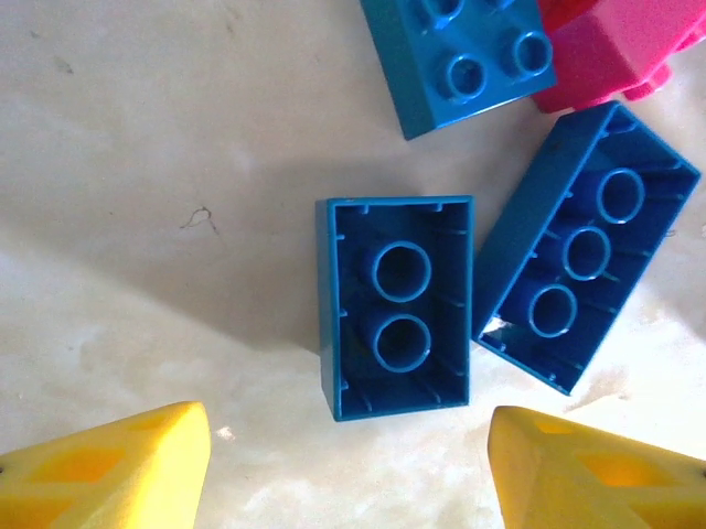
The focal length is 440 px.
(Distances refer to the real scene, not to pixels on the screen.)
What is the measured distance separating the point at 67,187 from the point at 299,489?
0.314ft

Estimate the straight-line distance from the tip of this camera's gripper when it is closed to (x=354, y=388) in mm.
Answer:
11

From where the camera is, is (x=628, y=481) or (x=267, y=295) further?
(x=267, y=295)

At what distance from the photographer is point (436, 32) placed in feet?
0.294

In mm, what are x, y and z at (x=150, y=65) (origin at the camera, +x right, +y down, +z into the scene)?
(-44, -46, 97)

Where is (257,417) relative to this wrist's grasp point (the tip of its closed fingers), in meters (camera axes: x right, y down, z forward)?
(-0.024, 0.005, 0.019)

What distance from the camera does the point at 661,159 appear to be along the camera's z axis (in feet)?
0.341

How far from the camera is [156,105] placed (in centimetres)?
9.9

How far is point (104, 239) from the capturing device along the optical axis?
0.100m

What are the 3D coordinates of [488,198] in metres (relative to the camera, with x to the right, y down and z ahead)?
(0.039, -0.019, 0.118)

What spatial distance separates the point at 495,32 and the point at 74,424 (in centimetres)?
13.2

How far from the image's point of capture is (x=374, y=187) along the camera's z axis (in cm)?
11.2

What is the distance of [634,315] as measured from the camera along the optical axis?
13.4cm

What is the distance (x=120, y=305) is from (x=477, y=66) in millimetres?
96

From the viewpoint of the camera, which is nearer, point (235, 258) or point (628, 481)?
point (628, 481)

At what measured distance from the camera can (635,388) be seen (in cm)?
13.8

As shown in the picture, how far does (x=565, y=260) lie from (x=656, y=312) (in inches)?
2.41

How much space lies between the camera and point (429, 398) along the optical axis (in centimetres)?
10.0

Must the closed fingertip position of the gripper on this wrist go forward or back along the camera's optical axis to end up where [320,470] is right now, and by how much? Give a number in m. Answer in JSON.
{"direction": "forward", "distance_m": 0.025}

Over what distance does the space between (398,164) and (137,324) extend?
2.99 inches

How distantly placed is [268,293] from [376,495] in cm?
6.7

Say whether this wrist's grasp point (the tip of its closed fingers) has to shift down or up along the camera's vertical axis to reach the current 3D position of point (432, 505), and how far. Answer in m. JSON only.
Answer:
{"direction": "down", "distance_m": 0.036}

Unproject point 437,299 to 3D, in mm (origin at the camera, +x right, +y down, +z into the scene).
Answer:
(22, 7, 104)

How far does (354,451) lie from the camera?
12.0 centimetres
